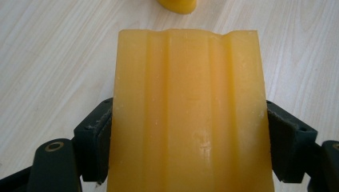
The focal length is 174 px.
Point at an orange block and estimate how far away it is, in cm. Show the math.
Pixel: (188, 111)
Opposite edges: (113, 110), (266, 110)
Size in the image = 266 − 113 = 153 px
Actual size ≈ 6.7 cm
Distance = focal length × actual size ÷ size in the image = 174 × 6.7 ÷ 153 = 7.6 cm
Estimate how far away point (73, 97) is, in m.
0.172
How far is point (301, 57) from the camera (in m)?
0.172
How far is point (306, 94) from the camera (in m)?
0.162
